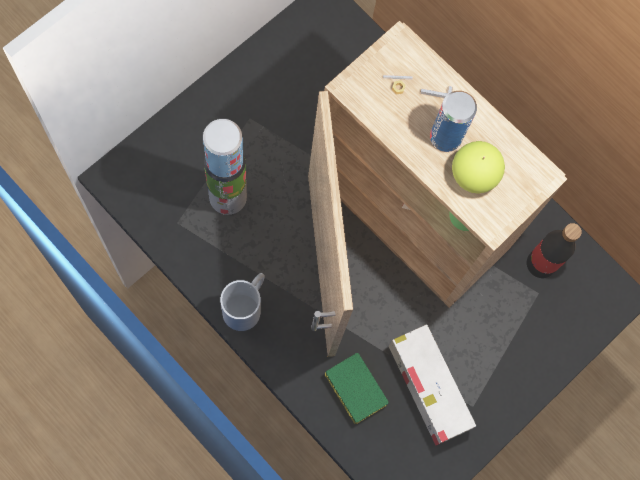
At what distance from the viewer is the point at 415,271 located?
2.174m

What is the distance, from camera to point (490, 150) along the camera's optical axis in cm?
172.7

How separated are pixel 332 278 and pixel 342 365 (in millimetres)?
283

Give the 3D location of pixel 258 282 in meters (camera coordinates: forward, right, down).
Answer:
(2.125, -0.117, 0.081)

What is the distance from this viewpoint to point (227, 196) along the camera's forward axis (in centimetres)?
207.3

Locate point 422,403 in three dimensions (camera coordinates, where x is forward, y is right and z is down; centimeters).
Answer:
(205.5, 18.9, 30.1)

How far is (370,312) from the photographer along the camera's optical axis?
2162 mm

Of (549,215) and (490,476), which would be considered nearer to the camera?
(549,215)

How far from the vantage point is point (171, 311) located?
3.104 meters

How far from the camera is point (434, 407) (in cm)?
205.1

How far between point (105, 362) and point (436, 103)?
156.2cm

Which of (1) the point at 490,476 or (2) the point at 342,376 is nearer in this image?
(2) the point at 342,376

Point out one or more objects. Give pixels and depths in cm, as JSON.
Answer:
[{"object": "mug", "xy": [242, 303], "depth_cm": 215.0}, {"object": "box", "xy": [431, 385], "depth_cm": 206.1}]

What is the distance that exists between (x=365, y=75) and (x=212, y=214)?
517 millimetres

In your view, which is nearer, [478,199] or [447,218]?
[478,199]

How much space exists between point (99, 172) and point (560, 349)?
0.968m

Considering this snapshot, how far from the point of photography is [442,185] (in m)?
1.784

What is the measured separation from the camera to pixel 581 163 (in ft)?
8.381
